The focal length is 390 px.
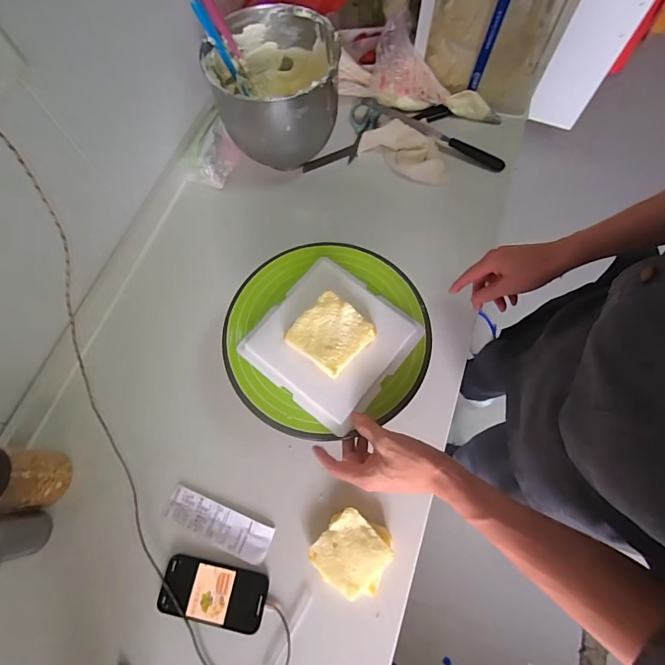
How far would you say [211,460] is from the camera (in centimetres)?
66.3

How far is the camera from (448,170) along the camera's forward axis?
31.01 inches

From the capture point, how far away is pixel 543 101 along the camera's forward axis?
1.587 meters

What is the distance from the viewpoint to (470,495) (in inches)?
15.46

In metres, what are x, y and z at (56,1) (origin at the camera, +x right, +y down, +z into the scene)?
(-0.437, -0.525, 0.620)

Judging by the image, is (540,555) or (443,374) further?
(443,374)

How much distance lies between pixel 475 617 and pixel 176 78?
161.1 centimetres

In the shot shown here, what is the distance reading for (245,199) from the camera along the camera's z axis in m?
0.820

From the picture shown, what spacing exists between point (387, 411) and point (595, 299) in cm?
28.4

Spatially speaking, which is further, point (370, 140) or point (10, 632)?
point (370, 140)

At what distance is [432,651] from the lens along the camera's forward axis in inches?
46.40

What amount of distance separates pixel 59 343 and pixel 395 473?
55.4 cm

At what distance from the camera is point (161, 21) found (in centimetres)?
71.2

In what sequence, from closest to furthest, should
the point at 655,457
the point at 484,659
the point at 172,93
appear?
the point at 655,457
the point at 172,93
the point at 484,659

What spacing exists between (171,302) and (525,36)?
900mm

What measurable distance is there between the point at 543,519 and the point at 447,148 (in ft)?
2.311

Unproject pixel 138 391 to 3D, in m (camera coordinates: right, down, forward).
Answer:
(-0.339, 0.104, 0.685)

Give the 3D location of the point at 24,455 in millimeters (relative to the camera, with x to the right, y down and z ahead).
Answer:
(-443, 177, 563)

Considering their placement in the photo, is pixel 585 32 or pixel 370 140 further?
pixel 585 32

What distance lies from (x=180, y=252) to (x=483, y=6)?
0.747 metres

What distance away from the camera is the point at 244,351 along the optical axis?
547 mm

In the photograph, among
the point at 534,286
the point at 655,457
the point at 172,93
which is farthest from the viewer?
the point at 172,93

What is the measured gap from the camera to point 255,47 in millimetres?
728
